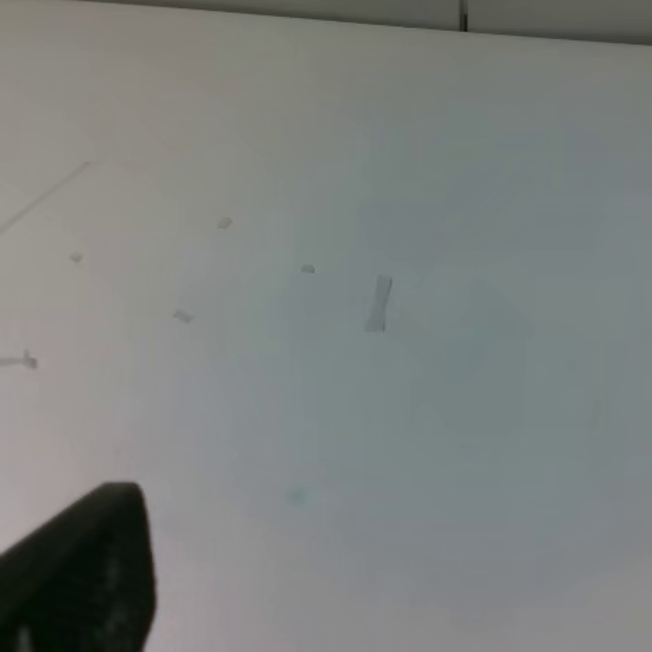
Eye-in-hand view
Would moving the gripper 9 inches in its pointing direction leave it still before the scuffs?
Yes.
The scuffs: left or right of the hand?
left
